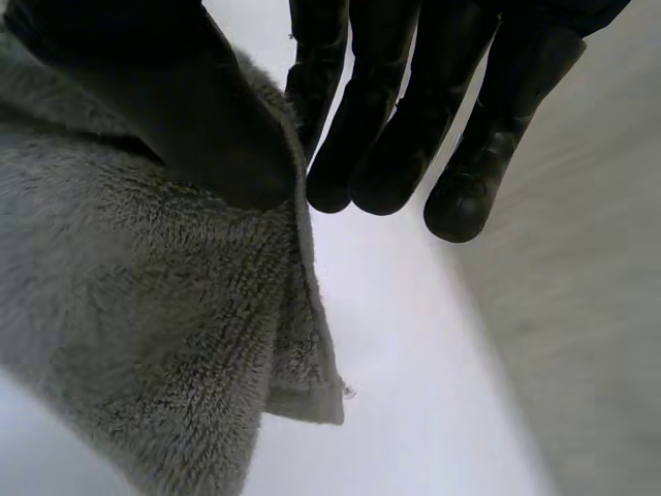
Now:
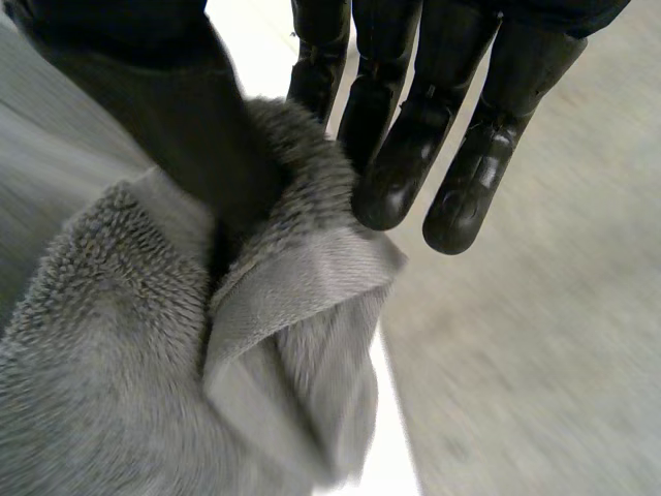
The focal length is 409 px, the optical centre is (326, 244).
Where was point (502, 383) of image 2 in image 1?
[554, 259]
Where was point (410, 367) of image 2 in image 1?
[467, 264]
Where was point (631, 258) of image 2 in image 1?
out of view
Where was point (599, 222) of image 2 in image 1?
[633, 73]
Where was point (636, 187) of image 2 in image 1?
out of view
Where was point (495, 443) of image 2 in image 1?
[555, 316]
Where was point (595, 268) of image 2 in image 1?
[634, 122]
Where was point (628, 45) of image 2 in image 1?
out of view
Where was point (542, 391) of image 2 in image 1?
[595, 257]
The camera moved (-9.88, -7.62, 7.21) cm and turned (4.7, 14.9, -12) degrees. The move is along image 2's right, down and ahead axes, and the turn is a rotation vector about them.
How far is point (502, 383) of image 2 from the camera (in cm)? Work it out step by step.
Same point in image 1: (554, 259)
Lens distortion: small
Without the rotation = (554, 259) rotated by (-4.7, -14.9, 12) degrees = (422, 322)
Disparity in x = 422 - 502 = -80 px
Pixels from centre = 422 - 326 = 96 px
Depth = (focal length * move right - pixels from centre * move ahead) / disparity = (409 * (-9.88) - 96 * 7.21) / (-80) = (-4040.92 - 692.16) / (-80) = -4733.08 / (-80) = 59.2 cm
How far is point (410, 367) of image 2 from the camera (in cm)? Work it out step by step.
Same point in image 1: (467, 264)
Lens distortion: small
Without the rotation = (467, 264) rotated by (-4.7, -14.9, 12) degrees = (347, 313)
Disparity in x = 347 - 410 = -63 px
Pixels from centre = 347 - 326 = 21 px
Depth = (focal length * move right - pixels from centre * move ahead) / disparity = (409 * (-9.88) - 21 * 7.21) / (-63) = (-4040.92 - 151.41) / (-63) = -4192.33 / (-63) = 66.5 cm
